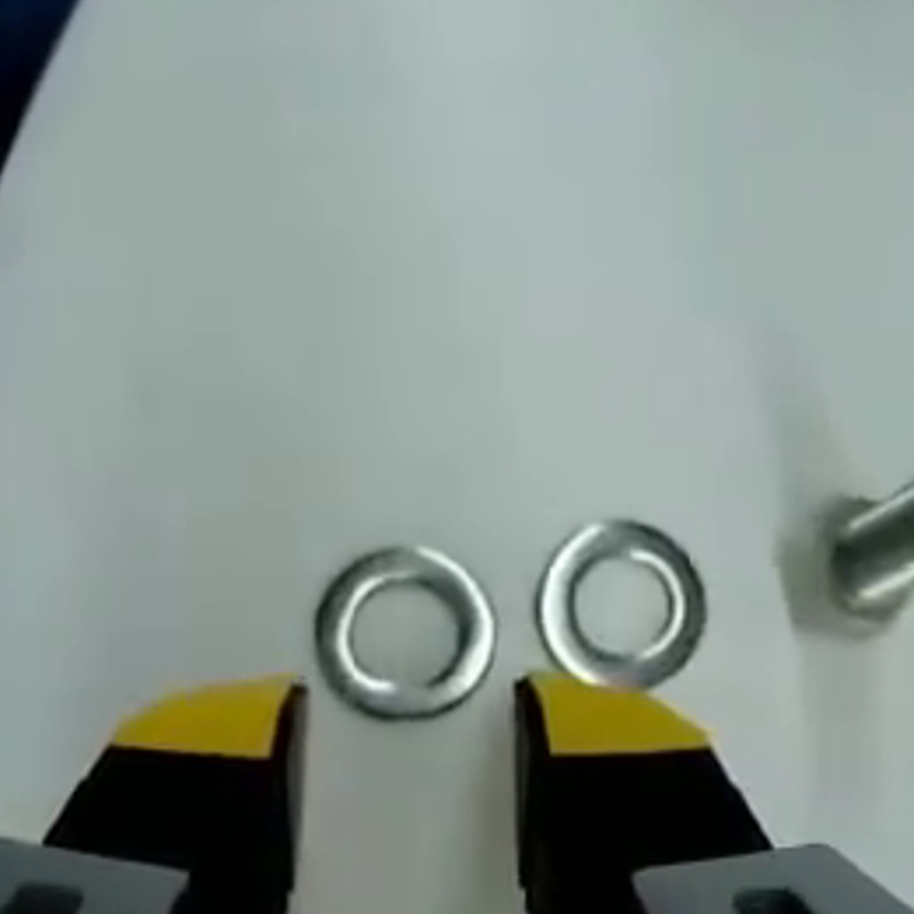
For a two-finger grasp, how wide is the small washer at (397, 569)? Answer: 0.036 metres
